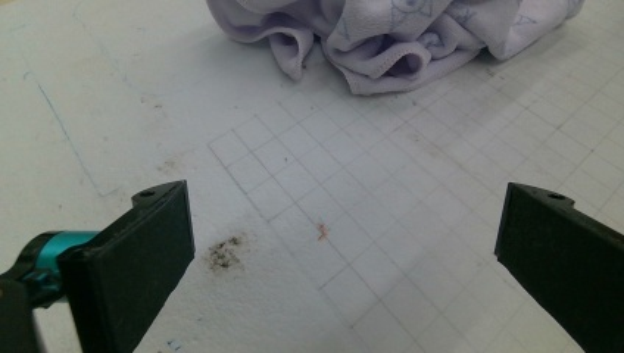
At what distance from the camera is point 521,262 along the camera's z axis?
8.6cm

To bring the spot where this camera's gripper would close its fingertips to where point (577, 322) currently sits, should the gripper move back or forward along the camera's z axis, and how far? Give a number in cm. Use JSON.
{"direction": "back", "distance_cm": 4.4}

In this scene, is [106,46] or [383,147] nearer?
[383,147]

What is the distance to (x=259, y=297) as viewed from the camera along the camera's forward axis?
16.3 cm

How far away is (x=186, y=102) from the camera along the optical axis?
0.763 ft

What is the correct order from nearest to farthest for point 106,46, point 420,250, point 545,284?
point 545,284, point 420,250, point 106,46

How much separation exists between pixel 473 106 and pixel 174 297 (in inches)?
9.08

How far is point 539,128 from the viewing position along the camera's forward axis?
22.3 centimetres

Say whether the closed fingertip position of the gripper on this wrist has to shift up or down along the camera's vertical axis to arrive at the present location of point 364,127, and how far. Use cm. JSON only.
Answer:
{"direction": "up", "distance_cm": 4.2}

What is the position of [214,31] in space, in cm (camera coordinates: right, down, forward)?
(-8.5, -12.6, 27.6)

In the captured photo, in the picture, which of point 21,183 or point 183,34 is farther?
point 183,34

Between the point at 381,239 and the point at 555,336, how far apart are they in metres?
0.094

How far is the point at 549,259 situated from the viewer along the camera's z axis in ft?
0.254

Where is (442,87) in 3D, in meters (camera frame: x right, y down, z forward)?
(0.099, -0.068, 0.243)

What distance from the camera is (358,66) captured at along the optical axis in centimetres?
21.7

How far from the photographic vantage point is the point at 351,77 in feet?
0.730

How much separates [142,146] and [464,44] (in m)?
0.241

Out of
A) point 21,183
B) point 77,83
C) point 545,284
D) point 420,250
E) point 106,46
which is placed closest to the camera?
point 545,284

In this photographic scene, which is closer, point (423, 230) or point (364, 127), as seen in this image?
point (423, 230)

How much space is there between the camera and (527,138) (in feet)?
0.714

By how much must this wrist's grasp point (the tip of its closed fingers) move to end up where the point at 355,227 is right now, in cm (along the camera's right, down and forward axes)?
(1.5, 2.2, 7.0)

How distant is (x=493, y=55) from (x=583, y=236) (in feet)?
0.728

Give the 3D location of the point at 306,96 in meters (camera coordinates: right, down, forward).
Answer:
(-0.004, -0.059, 0.236)

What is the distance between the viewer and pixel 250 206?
19.0cm

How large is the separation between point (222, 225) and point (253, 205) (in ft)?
0.069

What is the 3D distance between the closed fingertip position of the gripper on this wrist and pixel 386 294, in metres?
0.080

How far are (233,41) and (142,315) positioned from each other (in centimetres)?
24.8
